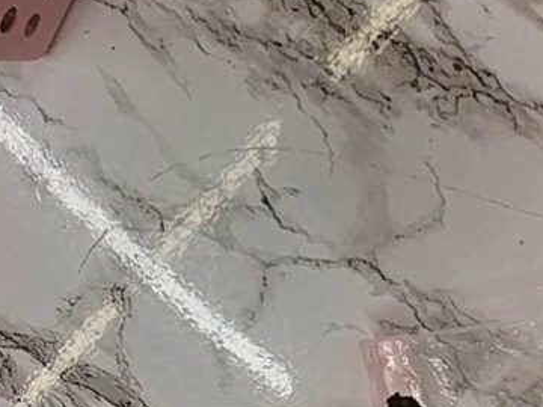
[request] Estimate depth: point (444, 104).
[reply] 17.0 cm
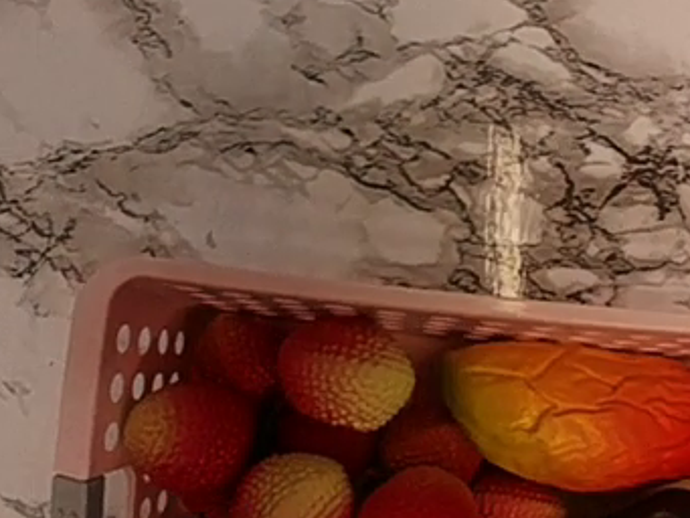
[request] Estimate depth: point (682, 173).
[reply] 26.2 cm
